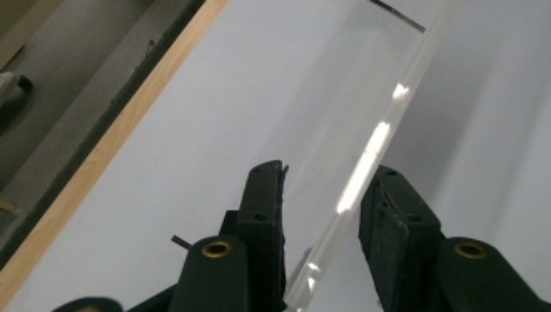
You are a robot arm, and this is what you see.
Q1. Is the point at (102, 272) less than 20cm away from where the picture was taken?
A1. nope

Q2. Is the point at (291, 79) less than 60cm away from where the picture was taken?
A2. yep

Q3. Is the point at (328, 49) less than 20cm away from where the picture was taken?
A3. nope

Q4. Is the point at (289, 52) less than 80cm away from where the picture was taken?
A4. yep

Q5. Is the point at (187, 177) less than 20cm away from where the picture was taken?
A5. nope

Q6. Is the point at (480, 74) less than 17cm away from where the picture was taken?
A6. nope

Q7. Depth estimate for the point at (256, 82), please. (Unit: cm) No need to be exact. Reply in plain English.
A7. 40cm, roughly.

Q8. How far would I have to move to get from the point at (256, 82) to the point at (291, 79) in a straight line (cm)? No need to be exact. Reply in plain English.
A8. 4cm or so.

